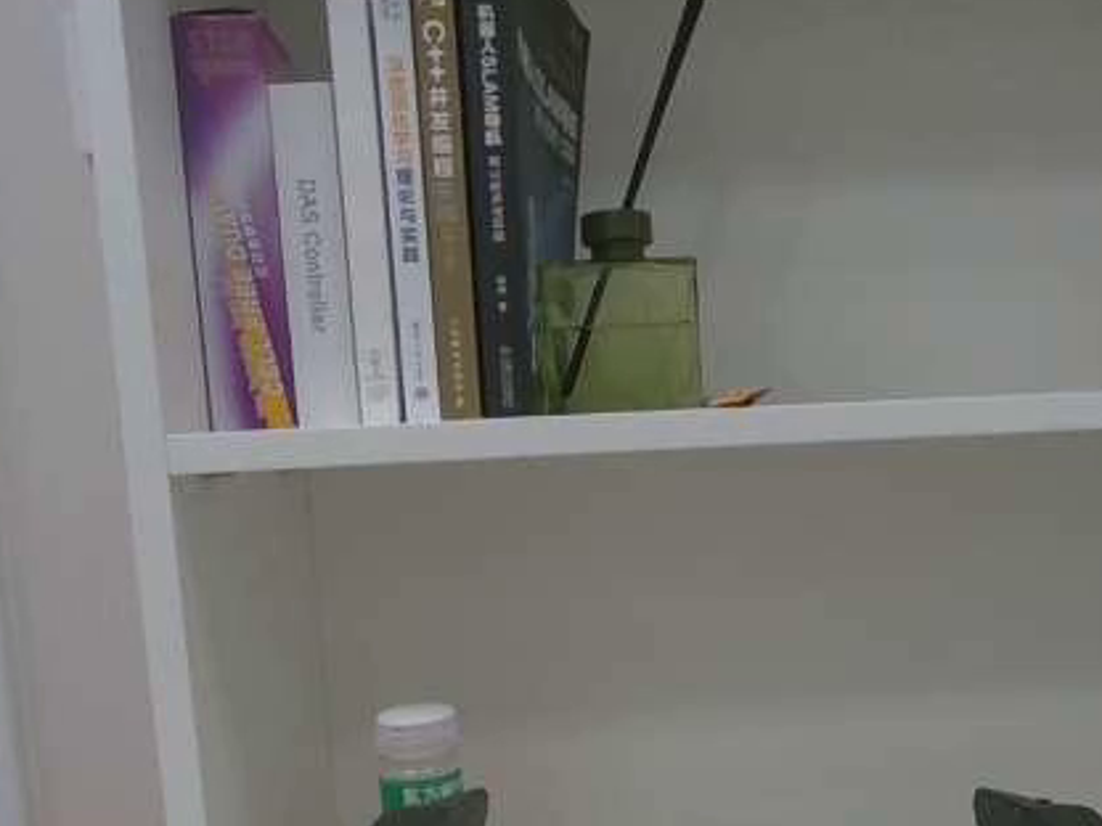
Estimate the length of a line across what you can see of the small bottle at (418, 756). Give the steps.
Actual size ≈ 3.7 cm
Endpoints: (383, 760), (457, 753)
Size in the image = √((457 − 383)² + (760 − 753)²) = 74 px
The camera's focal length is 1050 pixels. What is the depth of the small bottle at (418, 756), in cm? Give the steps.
Depth = focal length × actual size ÷ size in the image = 1050 × 3.7 ÷ 74 = 52.5 cm
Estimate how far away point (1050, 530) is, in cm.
76.0
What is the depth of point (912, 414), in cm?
48.5
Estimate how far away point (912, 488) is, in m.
0.748
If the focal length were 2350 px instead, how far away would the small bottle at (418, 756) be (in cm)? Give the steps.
Depth = focal length × actual size ÷ size in the image = 2350 × 3.7 ÷ 74 = 117.5 cm
